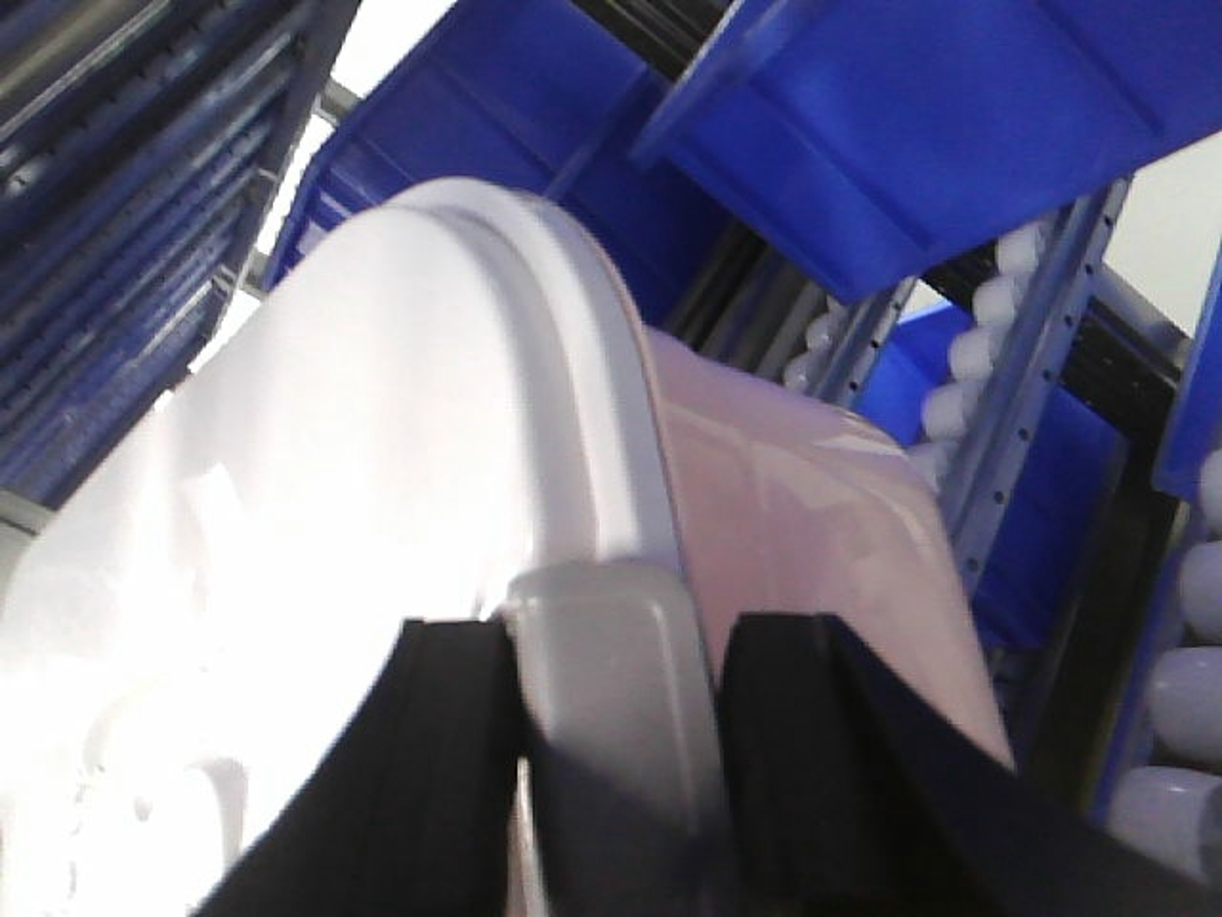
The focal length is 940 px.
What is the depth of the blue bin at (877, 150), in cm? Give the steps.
Real size ≈ 28.0 cm
Opposite edges: (640, 150), (1173, 150)
Size in pixels = 1173 − 640 = 533 px
Depth = focal length × real size / size in pixels = 940 × 28.0 / 533 = 49.4 cm
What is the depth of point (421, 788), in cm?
7.9
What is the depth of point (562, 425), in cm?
13.0
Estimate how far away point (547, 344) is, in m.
0.139
